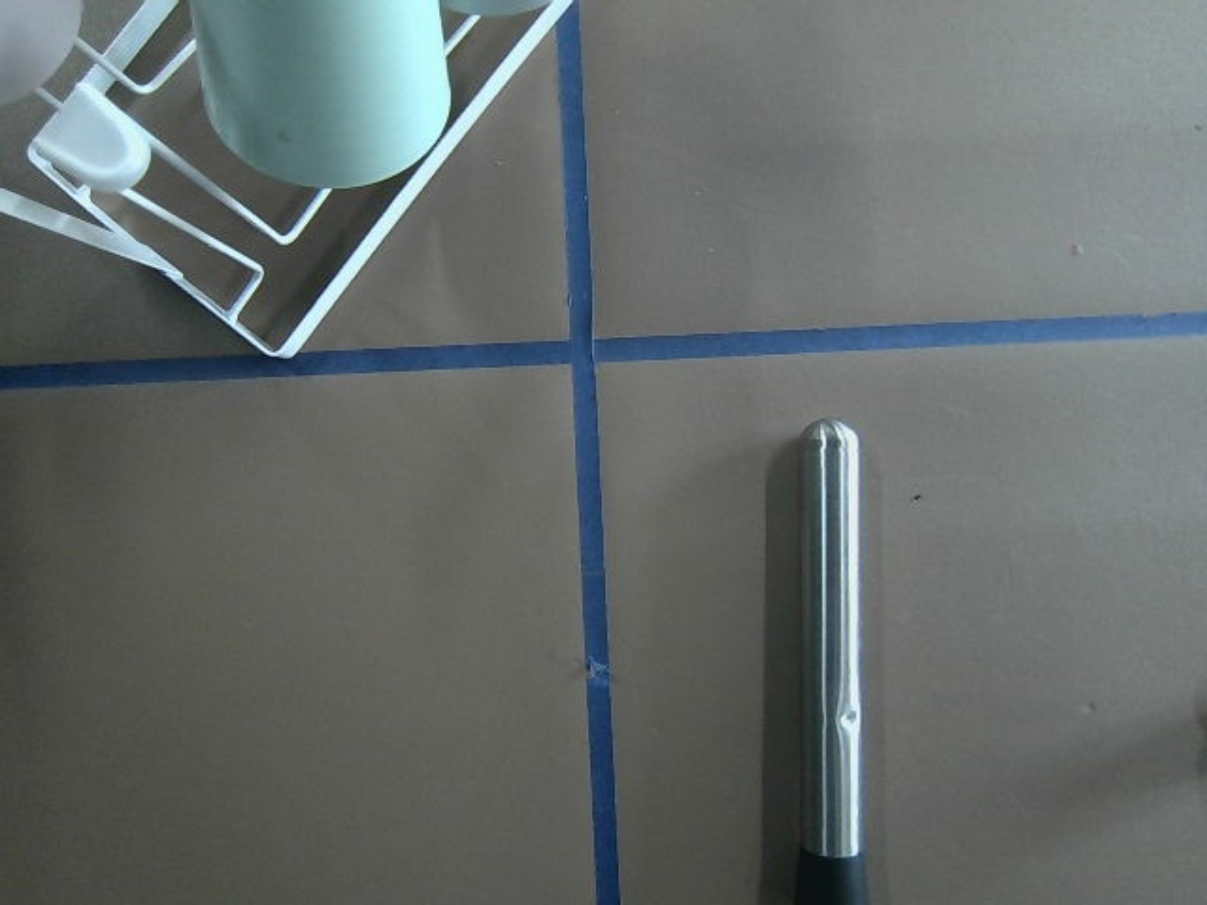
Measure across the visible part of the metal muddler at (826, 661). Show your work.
True size ≈ 2.2 cm
Edge pixels: (804, 661), (859, 661)
Apparent size = 859 - 804 = 55 px
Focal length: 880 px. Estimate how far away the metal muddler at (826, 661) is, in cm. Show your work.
Depth = focal length * true size / apparent size = 880 * 2.2 / 55 = 35.2 cm
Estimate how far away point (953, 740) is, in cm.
36.6
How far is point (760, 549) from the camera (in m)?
0.363
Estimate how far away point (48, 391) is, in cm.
35.8
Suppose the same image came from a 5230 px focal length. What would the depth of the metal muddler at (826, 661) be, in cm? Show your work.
Depth = focal length * true size / apparent size = 5230 * 2.2 / 55 = 209.2 cm
